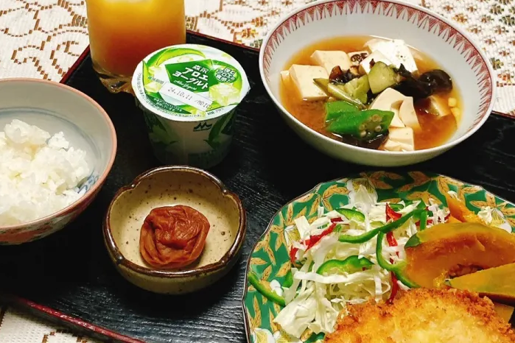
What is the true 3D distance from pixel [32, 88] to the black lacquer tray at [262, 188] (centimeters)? 15.7 centimeters.
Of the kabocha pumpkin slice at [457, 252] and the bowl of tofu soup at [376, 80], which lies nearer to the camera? The kabocha pumpkin slice.
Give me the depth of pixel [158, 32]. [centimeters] 65.2 centimeters.
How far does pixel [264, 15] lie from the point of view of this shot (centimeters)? 76.6 centimeters.
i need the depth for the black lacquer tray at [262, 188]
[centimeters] 62.0 centimeters.
